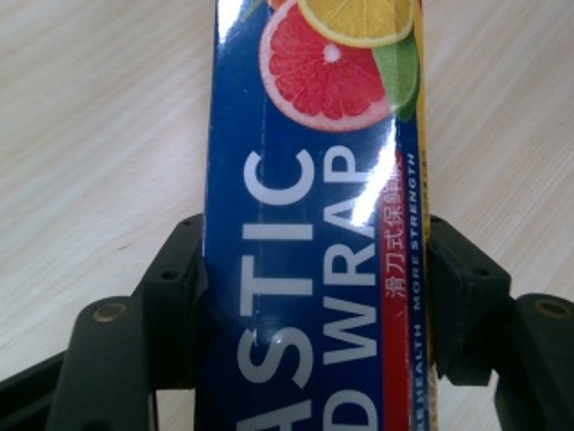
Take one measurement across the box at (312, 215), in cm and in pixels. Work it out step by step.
Physical span ~ 4.8 cm
Edge pixels: (205, 215), (427, 215)
Span in pixels = 427 - 205 = 222 px
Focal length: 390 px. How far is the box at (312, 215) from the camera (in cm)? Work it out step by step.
Depth = focal length * physical span / span in pixels = 390 * 4.8 / 222 = 8.4 cm
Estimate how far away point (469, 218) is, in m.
0.19
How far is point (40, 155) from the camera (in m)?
0.16
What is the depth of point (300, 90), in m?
0.09
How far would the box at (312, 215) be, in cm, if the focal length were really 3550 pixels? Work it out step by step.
Depth = focal length * physical span / span in pixels = 3550 * 4.8 / 222 = 76.8 cm
